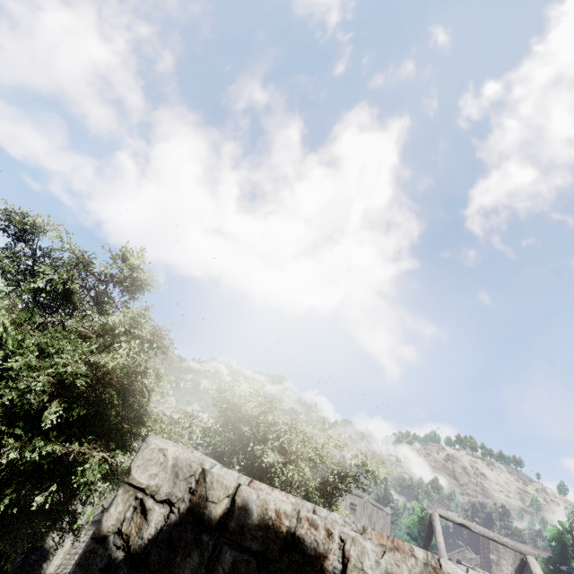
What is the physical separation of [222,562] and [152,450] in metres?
1.22

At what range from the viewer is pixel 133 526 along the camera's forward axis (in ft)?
8.46

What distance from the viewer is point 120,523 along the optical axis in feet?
8.56

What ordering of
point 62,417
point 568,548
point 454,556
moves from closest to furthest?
point 62,417 → point 568,548 → point 454,556

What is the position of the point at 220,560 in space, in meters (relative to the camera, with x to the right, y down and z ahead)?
(-0.54, 2.20, 2.31)

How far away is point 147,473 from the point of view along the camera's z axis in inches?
111

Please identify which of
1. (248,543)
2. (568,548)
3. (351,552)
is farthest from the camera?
(568,548)

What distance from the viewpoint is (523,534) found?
5681cm

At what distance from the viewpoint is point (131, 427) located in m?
6.40

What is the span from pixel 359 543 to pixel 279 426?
30.0 feet

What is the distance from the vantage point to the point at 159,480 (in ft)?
9.07

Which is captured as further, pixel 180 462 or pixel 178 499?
pixel 180 462

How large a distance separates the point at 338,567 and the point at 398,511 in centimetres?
7787

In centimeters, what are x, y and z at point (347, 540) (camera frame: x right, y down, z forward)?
(48, 199, 225)

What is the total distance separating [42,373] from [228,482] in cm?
422

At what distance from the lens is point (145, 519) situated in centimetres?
259

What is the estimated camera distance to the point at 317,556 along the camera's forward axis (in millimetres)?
2223

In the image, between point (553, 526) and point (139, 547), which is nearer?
point (139, 547)

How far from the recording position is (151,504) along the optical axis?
2668 mm

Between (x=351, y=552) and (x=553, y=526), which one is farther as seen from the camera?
(x=553, y=526)

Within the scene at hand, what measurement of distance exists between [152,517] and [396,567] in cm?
208

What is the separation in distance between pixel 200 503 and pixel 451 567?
2046mm

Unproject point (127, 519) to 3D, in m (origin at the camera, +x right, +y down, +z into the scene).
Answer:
(-1.45, 2.12, 2.62)
